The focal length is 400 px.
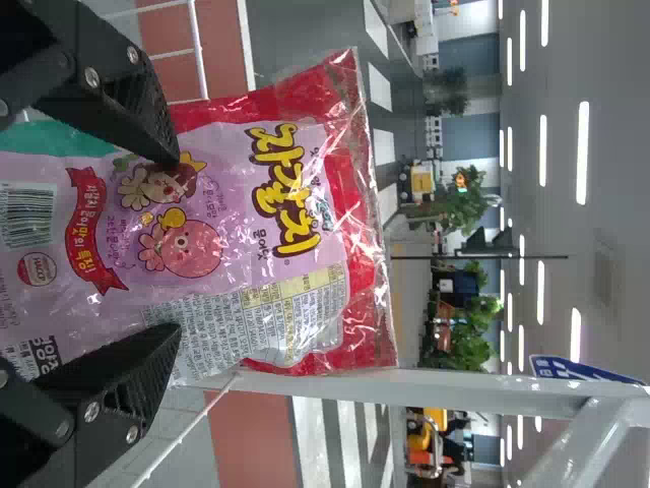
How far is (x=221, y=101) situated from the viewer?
0.208m

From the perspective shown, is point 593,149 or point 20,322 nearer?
point 20,322

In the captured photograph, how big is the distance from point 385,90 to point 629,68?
2.901 meters

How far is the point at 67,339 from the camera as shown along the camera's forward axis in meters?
0.163

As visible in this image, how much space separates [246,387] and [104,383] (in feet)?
0.522

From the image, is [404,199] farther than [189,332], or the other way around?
[404,199]

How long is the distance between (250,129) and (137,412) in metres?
0.133

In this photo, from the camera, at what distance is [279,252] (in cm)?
18.8

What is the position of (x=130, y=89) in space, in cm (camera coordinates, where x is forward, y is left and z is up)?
(12.9, 6.5, 5.0)

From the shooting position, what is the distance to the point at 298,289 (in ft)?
0.635

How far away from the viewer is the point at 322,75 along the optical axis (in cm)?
21.1

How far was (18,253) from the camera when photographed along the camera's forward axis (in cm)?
15.8

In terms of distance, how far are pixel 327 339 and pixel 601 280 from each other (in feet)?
14.960

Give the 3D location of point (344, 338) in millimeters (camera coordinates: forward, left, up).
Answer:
(223, -8, -54)

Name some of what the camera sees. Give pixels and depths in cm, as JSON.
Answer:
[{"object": "upright bag", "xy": [224, 194], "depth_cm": 18.2}]

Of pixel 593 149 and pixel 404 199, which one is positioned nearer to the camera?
pixel 593 149

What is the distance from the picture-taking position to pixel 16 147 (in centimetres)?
17.8

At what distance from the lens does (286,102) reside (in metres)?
0.210
